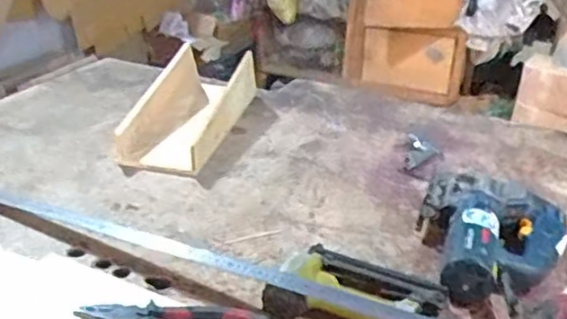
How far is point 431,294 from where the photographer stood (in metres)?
0.78

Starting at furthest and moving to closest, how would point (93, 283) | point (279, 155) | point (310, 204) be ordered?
point (279, 155), point (310, 204), point (93, 283)

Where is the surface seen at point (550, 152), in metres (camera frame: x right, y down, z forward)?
(0.467, -0.013, 1.190)

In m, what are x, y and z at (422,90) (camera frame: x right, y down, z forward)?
(0.560, -0.279, 2.718)

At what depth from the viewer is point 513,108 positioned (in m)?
2.62

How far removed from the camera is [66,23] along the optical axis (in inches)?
90.71

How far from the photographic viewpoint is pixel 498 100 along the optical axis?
2.71 metres

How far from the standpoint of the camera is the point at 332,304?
0.72 m

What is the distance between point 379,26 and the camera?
2.65 meters

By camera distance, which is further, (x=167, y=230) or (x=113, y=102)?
(x=113, y=102)

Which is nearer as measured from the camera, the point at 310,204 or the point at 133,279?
the point at 133,279

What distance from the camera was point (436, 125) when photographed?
1262mm

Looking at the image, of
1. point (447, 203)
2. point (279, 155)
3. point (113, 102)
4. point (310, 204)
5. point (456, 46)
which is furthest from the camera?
point (456, 46)

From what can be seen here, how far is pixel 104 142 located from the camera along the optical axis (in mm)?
1143

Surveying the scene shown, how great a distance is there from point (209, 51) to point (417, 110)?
1.59m

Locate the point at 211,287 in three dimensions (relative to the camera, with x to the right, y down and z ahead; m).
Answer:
(-0.087, 0.155, 0.802)

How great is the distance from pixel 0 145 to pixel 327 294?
68.3cm

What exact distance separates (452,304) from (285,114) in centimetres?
58.8

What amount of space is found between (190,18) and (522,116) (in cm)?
133.2

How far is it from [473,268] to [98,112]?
0.80 metres

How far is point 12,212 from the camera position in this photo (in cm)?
90.9

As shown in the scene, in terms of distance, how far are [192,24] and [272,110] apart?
1.53 meters

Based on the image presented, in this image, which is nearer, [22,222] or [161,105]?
[22,222]
